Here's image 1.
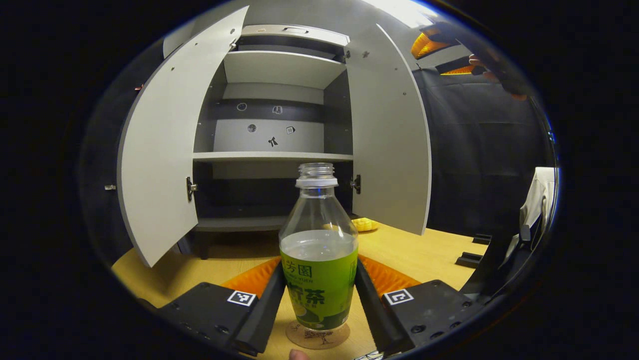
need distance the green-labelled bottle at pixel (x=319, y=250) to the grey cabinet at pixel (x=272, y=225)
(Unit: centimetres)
33.2cm
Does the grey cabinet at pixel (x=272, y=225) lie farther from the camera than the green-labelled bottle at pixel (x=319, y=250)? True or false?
true
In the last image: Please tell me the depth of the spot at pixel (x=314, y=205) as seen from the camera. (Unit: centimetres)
11.1cm
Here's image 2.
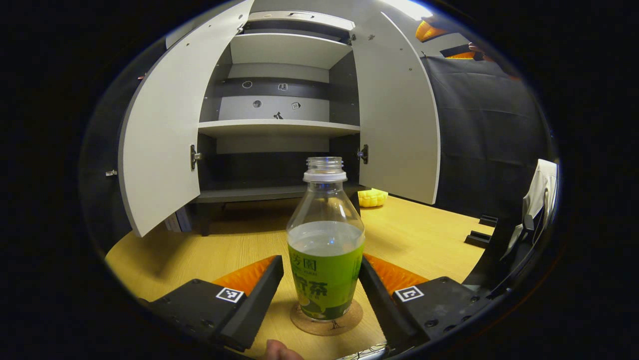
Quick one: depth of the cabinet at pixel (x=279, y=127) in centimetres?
41.8cm
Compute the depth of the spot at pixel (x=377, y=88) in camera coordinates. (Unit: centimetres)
36.6cm
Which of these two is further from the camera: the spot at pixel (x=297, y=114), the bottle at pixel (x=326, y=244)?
the spot at pixel (x=297, y=114)
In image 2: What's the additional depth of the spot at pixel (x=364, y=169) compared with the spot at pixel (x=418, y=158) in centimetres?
17.2cm
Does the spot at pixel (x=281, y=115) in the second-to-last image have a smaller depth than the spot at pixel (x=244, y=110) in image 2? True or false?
false
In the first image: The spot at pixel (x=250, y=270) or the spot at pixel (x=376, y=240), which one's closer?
the spot at pixel (x=250, y=270)
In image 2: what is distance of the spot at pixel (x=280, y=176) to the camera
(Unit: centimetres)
64.7cm
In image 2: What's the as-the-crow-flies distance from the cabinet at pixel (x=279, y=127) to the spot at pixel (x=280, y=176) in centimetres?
27.6cm
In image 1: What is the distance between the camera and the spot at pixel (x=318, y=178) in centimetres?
11.4cm
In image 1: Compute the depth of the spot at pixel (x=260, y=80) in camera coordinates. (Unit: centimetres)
57.8cm
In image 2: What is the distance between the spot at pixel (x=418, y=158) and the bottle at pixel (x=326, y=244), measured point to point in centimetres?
29.1cm
